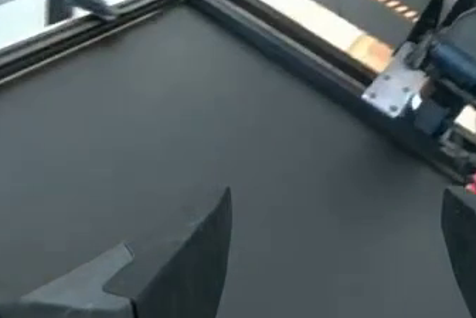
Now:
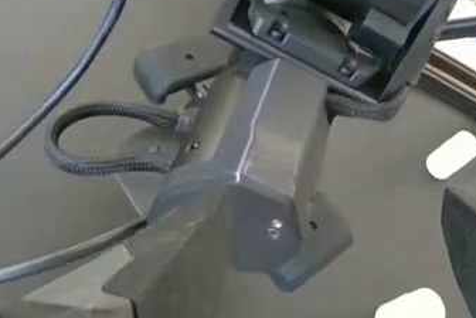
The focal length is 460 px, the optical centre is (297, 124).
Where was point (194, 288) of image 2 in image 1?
on the gripper
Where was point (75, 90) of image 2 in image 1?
hidden
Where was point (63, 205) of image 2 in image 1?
out of view
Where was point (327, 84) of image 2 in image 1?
out of view
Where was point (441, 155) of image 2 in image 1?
out of view
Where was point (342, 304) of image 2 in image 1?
out of view
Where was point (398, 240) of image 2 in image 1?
out of view
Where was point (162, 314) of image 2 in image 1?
on the gripper
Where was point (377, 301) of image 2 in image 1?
out of view
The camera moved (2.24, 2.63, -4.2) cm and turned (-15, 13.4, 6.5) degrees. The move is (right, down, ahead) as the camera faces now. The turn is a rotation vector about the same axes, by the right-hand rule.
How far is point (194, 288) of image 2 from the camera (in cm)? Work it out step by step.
Match in image 1: it moves with the camera, so can't triangulate
Depth ≈ 7.9 cm
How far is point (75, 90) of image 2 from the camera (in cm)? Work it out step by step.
Match in image 1: hidden, so can't triangulate
Depth ≈ 41.6 cm
